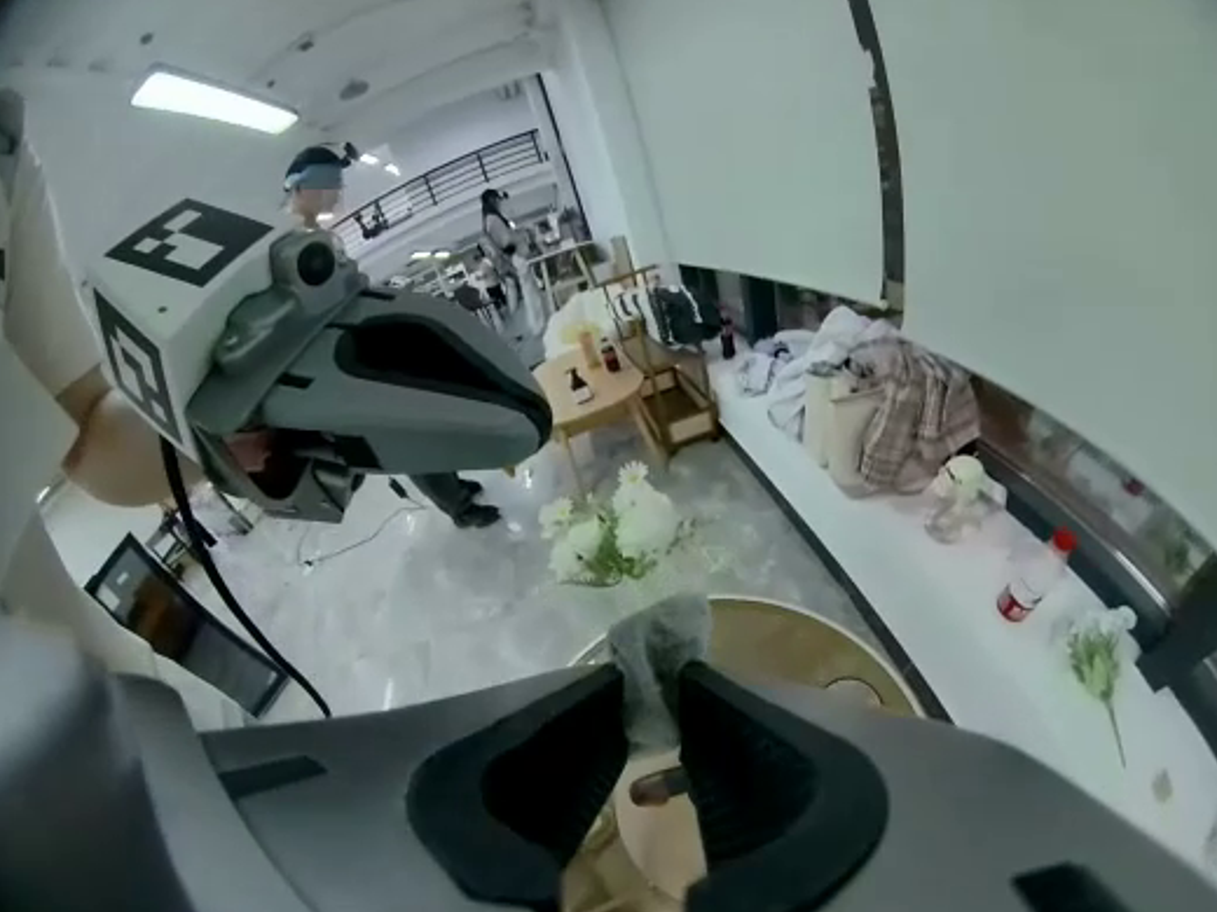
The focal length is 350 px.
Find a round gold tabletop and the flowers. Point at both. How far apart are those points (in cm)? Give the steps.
Round gold tabletop: at (815, 655), depth ≈ 51.9 cm
Flowers: at (612, 527), depth ≈ 37.8 cm
Offset across the image ≈ 38.7 cm
Depth offset = 51.9 − 37.8 = 14.1 cm
Straight-line distance = √(offset across the image² + depth offset²) = √(38.7² + 14.1²) = 41.2 cm
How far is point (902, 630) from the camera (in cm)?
73.3
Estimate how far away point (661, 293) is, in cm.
136.6
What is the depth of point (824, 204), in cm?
71.3
